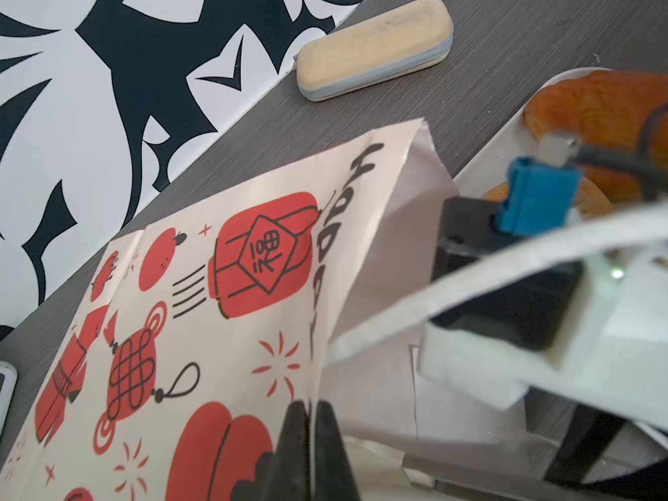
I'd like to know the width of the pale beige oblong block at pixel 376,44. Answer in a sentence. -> Width-wise, the pale beige oblong block at pixel 376,44 comes in at 70 mm.
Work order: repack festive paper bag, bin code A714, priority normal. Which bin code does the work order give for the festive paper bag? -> The bin code is A714.
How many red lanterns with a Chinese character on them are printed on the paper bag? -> There is one red lantern with a Chinese character on it.
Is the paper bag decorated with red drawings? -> Yes, it is.
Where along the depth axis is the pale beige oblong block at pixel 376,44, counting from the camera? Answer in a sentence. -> Relative to the camera, the pale beige oblong block at pixel 376,44 sits at a depth of 366 mm.
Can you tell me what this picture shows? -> A gripper is at the edge of a pale paper bag printed with red festive drawings, on a dark grey wood-grain surface with a beige oblong block, a black-and-white patterned area and some bread-like items on a white plate nearby.
